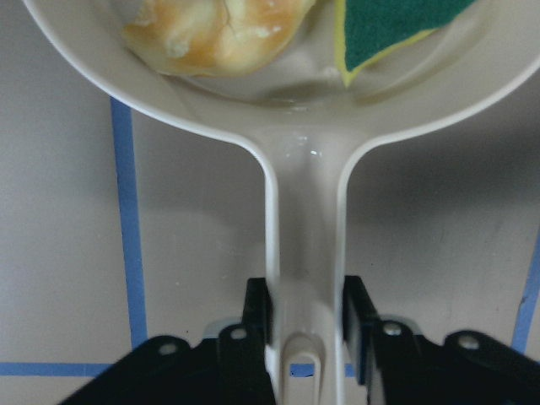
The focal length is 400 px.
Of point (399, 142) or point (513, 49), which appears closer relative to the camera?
point (513, 49)

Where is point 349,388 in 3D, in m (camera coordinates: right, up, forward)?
(0.047, -0.120, 0.253)

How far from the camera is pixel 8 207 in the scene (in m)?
0.210

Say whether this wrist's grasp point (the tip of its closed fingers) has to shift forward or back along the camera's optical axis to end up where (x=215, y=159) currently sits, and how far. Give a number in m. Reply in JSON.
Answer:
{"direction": "forward", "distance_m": 0.048}

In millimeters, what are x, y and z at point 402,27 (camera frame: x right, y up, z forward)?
(53, 73, 166)

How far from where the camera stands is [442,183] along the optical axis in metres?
0.217

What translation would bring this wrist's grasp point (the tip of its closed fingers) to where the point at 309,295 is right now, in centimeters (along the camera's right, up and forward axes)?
(0.2, 0.0, 0.4)

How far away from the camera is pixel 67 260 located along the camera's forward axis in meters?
0.220

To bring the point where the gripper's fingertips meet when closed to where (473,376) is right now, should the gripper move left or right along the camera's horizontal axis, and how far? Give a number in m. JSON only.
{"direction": "right", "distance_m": 0.037}

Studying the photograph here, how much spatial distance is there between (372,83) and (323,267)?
0.319ft

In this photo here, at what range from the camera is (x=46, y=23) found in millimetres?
143

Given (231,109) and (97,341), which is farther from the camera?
(97,341)

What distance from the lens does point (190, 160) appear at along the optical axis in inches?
8.15

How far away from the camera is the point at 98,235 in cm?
21.7

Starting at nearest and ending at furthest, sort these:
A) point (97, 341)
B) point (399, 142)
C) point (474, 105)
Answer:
point (474, 105)
point (399, 142)
point (97, 341)

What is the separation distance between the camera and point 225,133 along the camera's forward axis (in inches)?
5.88

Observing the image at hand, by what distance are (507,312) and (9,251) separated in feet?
0.963

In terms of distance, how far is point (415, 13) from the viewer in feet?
0.538

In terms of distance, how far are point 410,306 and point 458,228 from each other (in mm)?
55

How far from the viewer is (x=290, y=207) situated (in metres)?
0.161

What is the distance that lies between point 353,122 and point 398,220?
0.221 feet

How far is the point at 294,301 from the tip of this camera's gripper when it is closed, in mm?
6

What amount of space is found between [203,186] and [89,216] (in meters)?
0.064

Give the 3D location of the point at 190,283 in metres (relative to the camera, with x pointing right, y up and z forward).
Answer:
(-0.050, -0.047, 0.227)

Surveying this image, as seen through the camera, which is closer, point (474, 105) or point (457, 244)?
point (474, 105)

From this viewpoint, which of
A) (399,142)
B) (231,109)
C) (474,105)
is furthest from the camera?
(399,142)

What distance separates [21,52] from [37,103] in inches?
0.95
